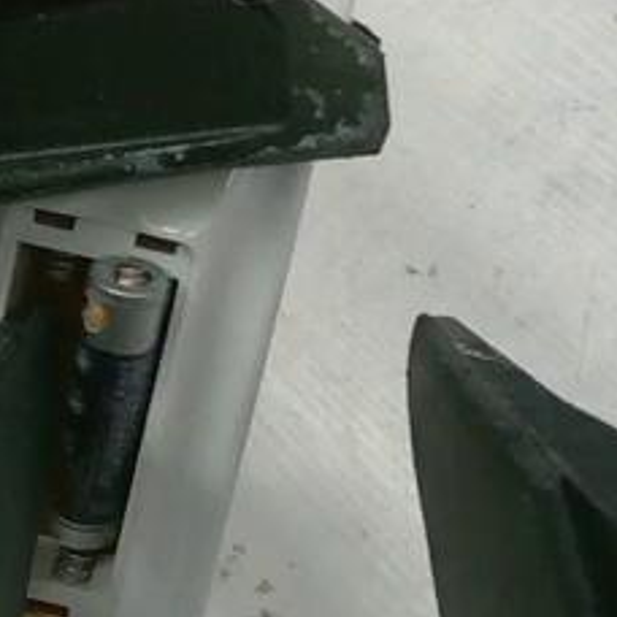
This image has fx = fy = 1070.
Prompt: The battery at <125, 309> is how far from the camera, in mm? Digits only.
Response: 134

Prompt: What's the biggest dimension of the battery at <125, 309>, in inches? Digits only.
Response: 1.7

